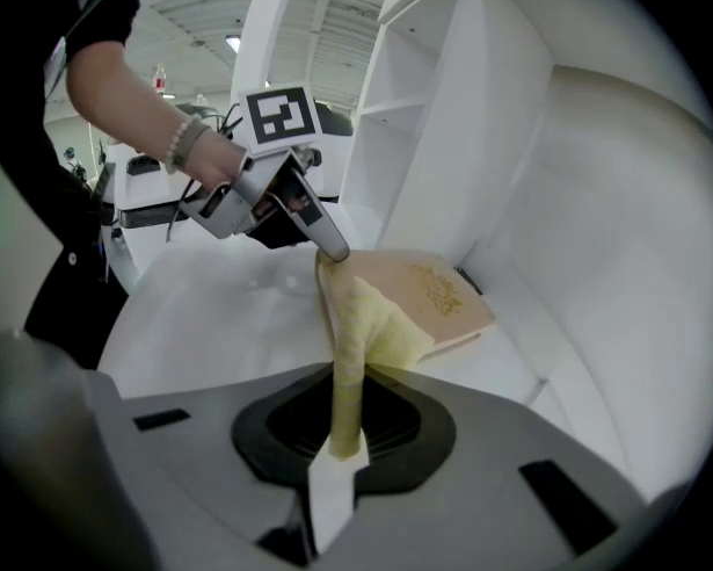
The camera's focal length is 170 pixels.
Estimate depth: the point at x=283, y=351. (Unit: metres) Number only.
0.161

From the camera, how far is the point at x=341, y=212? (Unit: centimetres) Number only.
43.4

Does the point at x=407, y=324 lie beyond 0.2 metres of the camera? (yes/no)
no

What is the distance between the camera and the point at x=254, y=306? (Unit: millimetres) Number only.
183

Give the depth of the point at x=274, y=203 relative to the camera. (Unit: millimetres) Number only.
150

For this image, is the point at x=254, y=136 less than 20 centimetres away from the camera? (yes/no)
yes

